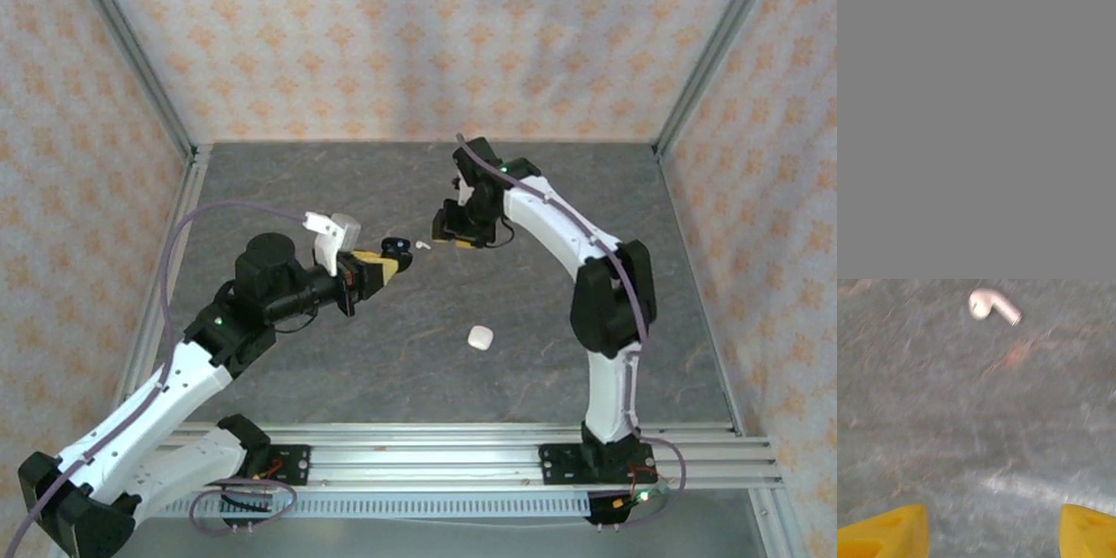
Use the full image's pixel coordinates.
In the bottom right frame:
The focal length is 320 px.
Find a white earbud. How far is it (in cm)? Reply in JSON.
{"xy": [993, 304], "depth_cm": 19.3}
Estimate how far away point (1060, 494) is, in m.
0.21
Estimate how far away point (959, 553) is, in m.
0.26
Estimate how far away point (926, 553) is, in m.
0.09
